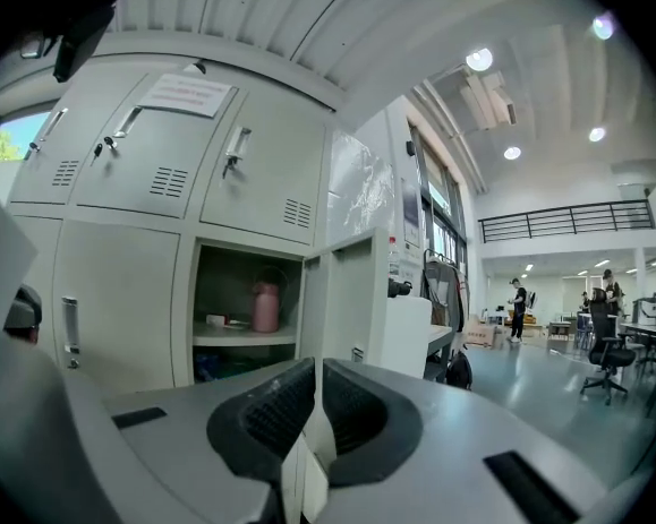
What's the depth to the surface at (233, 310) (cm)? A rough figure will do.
57
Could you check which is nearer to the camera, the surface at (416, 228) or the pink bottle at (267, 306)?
pink bottle at (267, 306)
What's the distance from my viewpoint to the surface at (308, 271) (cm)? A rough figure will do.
41
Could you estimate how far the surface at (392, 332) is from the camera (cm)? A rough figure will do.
53
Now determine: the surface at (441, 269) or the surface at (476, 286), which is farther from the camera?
surface at (476, 286)
